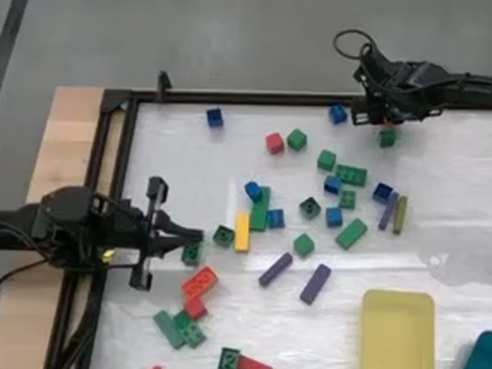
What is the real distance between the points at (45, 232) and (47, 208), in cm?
8.2
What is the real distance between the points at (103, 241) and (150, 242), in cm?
7.4
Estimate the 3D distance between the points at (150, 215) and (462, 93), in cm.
53.0
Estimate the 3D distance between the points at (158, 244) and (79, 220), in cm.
12.2
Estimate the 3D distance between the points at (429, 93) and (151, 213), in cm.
49.0
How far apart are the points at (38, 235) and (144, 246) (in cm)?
16.5
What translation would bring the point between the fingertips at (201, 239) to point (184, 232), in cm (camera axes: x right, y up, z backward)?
-2.6, 1.2, 0.7
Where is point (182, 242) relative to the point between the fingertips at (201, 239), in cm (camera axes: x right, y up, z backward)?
-2.8, -0.4, 1.2
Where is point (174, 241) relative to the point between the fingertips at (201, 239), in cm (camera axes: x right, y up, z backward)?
-4.1, -0.1, 1.4
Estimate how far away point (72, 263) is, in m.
0.929
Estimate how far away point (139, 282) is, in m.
0.836
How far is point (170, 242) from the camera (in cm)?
87.1
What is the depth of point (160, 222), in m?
0.867
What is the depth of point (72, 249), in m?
0.914
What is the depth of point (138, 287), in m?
0.835
